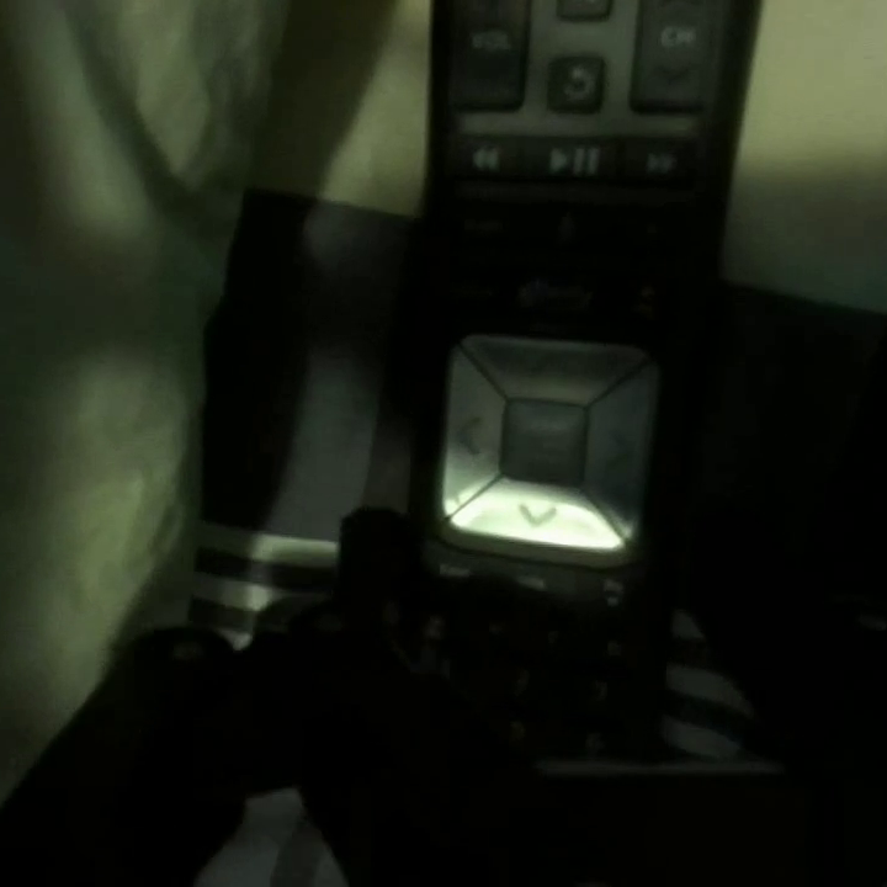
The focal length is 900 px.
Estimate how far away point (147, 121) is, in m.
0.111
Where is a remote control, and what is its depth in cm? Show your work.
Position in the image: (587, 88)
Endpoints: (410, 360), (690, 382)
Size in pixels = sqrt((690 - 410)**2 + (382 - 360)**2) = 281 px
Real size ~ 4.4 cm
Distance from the camera = focal length * real size / size in pixels = 900 * 4.4 / 281 = 14.1 cm
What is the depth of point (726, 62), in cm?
12.6
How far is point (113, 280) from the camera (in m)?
0.114
